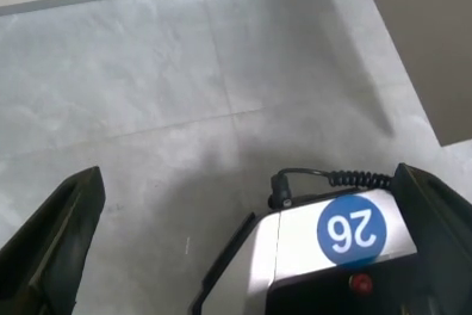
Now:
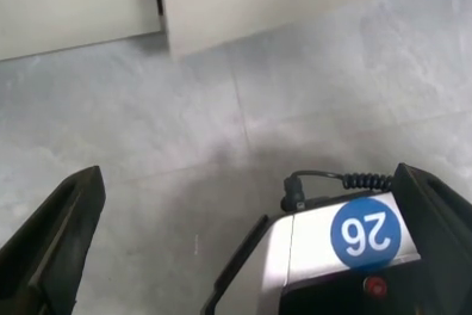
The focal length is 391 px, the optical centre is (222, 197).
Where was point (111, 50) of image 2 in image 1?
[91, 9]
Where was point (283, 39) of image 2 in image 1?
[262, 1]
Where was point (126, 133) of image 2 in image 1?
[107, 91]
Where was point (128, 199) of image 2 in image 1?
[108, 157]
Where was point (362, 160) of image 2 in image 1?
[342, 120]
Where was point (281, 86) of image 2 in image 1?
[261, 47]
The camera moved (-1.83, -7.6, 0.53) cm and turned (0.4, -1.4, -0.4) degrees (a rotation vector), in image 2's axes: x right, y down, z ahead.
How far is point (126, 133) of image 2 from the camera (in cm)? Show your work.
Same point in image 1: (107, 91)
Lens distortion: small
With the camera's turn undone = (107, 91) rotated by (-0.4, 1.4, 0.4) degrees = (118, 94)
Parallax in y = 94 − 133 = -39 px
Pixels from centre = 94 − 197 = -103 px
Depth = (focal length × move down − pixels from centre × move ahead) ÷ parallax = (391 × (-7.6) − (-103) × 0.53) ÷ (-39) = (-2971.6 − (-54.59)) ÷ (-39) = -2917.01 ÷ (-39) = 74.8 cm
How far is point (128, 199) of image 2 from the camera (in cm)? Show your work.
Same point in image 1: (108, 157)
Lens distortion: small
With the camera's turn undone = (108, 157) rotated by (-0.4, 1.4, 0.4) degrees = (119, 159)
Parallax in y = 159 − 199 = -40 px
Pixels from centre = 159 − 197 = -38 px
Depth = (focal length × move down − pixels from centre × move ahead) ÷ parallax = (391 × (-7.6) − (-38) × 0.53) ÷ (-40) = (-2971.6 − (-20.14)) ÷ (-40) = -2951.46 ÷ (-40) = 73.8 cm
